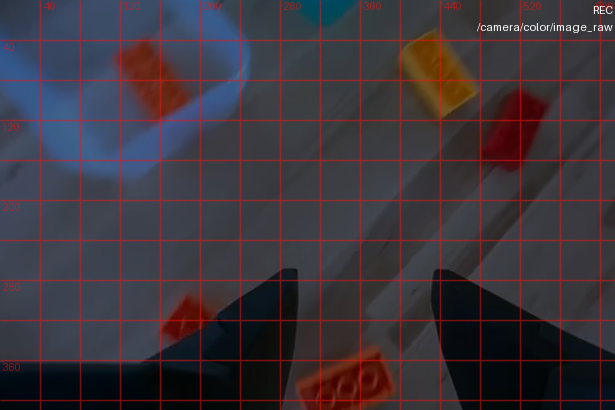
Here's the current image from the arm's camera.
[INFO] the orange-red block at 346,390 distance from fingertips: 189 millimeters
